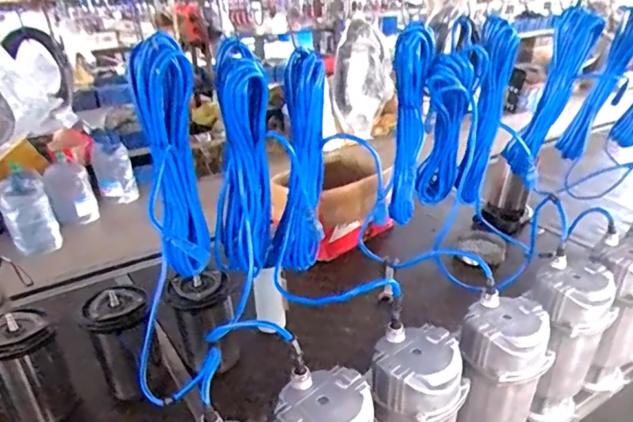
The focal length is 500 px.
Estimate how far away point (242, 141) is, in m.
0.741
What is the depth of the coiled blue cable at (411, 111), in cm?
89.4
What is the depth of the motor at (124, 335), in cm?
101.0
